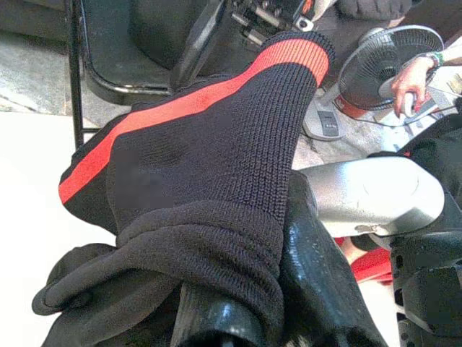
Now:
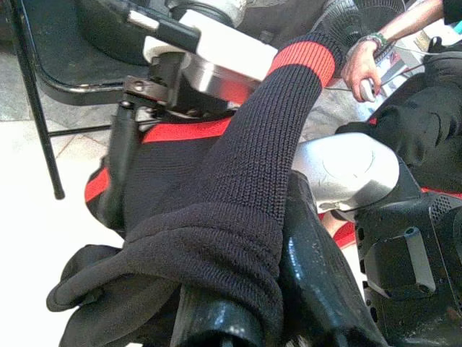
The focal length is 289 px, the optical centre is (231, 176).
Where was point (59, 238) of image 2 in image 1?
[76, 233]
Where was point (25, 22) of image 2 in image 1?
[82, 22]
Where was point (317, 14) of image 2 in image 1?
[352, 46]
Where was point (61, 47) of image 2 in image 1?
[112, 48]
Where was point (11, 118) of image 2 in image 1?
[48, 111]
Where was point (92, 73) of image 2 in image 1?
[137, 75]
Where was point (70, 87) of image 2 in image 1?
[115, 86]
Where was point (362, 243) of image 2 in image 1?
[399, 271]
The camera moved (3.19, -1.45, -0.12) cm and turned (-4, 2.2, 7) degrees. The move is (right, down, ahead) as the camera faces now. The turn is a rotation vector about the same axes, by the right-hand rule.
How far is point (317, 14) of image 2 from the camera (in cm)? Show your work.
In image 1: (352, 46)
Lens distortion: small
Corrected for the turn = (352, 46) rotated by (4, -2.2, -7) degrees = (325, 9)
Disparity in x = 325 - 317 = 8 px, too small to triangulate
Depth by eye: about 114.6 cm
